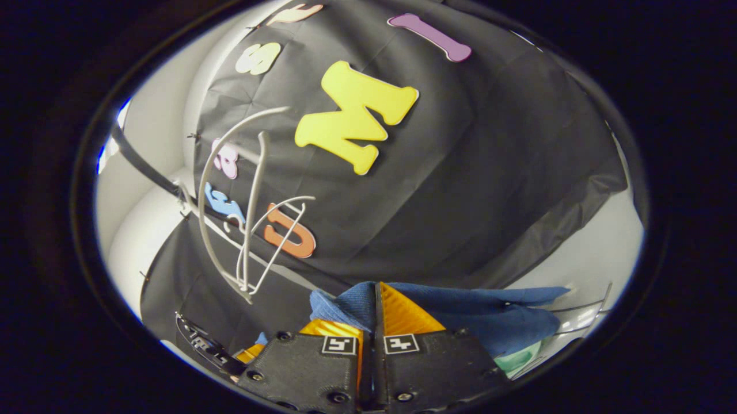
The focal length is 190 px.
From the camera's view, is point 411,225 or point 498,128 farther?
point 411,225

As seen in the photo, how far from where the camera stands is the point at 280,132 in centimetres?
47.3

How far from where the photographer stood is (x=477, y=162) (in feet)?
1.582

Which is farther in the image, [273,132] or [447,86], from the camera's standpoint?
[273,132]

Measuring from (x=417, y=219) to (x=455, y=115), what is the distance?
1.356ft

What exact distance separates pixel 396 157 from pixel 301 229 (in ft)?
1.658

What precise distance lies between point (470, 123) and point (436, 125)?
0.109 m

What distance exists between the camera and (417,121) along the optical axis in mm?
421

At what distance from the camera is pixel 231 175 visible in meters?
0.598

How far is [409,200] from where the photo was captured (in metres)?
0.588

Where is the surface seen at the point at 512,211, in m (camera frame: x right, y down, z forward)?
(0.589, -0.001, 0.592)

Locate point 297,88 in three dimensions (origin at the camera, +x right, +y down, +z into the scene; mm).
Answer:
(-207, -402, 385)

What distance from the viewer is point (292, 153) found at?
51.6 cm

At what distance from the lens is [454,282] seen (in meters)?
0.920

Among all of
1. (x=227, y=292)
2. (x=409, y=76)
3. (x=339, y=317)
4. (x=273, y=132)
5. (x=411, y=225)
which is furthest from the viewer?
(x=227, y=292)

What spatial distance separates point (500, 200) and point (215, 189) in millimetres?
1244

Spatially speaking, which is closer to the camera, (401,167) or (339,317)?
(339,317)

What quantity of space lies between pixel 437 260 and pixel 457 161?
1.721 feet

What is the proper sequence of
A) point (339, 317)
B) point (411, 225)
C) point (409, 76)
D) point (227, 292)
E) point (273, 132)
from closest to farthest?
point (339, 317), point (409, 76), point (273, 132), point (411, 225), point (227, 292)

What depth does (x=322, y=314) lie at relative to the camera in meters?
0.094

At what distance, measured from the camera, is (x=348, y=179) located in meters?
0.556

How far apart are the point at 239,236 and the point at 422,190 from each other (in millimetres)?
1018

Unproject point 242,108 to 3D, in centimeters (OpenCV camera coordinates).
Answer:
(-43.6, -40.1, 42.3)
